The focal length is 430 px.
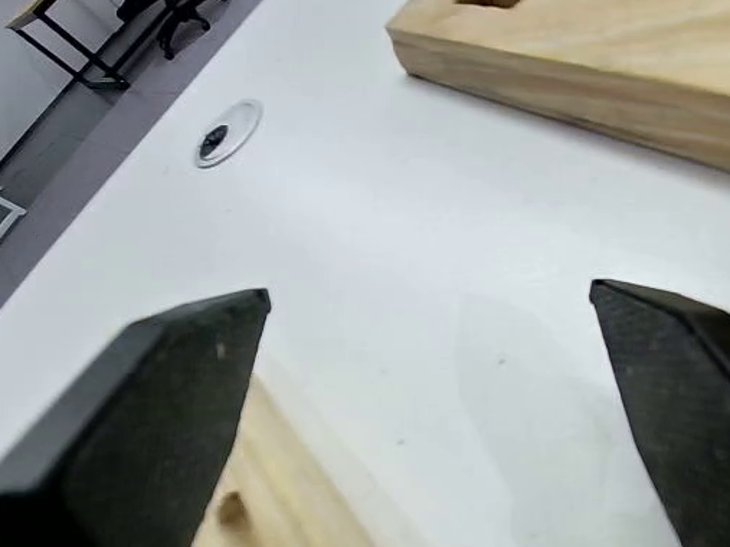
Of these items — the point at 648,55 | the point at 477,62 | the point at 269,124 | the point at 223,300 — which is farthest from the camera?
the point at 269,124

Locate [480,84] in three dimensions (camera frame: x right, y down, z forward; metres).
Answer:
(0.054, -0.088, 0.200)

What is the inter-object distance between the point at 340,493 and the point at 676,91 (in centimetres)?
16.2

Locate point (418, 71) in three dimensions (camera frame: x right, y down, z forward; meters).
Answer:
(0.029, -0.110, 0.236)

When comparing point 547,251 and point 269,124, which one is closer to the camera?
point 547,251

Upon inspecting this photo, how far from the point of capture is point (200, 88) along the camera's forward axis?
400mm

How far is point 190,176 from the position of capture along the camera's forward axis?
12.66 inches

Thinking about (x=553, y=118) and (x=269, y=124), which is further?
(x=269, y=124)

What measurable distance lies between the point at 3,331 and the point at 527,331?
1.290 feet

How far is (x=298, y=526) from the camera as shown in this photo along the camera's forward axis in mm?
140

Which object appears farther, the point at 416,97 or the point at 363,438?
the point at 416,97

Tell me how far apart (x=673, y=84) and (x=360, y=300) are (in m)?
0.129

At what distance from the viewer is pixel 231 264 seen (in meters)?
0.244

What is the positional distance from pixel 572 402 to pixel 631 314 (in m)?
0.050

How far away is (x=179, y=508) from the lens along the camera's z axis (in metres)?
0.067

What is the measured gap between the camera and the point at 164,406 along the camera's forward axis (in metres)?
0.064

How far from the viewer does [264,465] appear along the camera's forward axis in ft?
0.523

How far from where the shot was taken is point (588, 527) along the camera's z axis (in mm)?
102

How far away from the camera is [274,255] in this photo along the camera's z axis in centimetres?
22.7

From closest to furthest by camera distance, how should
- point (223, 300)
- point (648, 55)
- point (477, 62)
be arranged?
point (223, 300) → point (648, 55) → point (477, 62)

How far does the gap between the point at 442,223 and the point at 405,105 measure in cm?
9.0

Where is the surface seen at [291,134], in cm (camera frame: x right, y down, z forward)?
(-4.6, -8.8, 28.0)

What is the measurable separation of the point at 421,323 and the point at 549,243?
53mm
